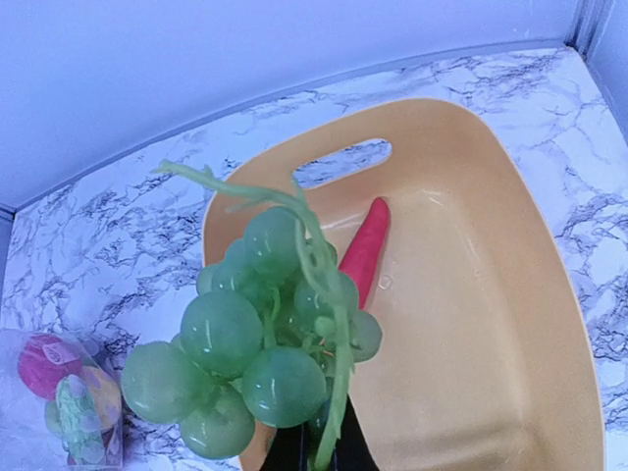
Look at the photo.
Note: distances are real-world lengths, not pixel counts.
[INFO] pixel x=212, y=419 distance from pixel x=410, y=455: 25 centimeters
[INFO] pixel x=410, y=455 depth estimate: 24 centimeters
[INFO] estimated depth of pixel x=212, y=419: 7 centimeters
[INFO] more remote of pixel x=399, y=439 and pixel x=69, y=312: Pixel x=69, y=312
[INFO] dist pixel x=69, y=312 to pixel x=441, y=339: 52 centimeters
[INFO] farther item, pixel x=441, y=339 vs pixel x=505, y=204: Pixel x=441, y=339
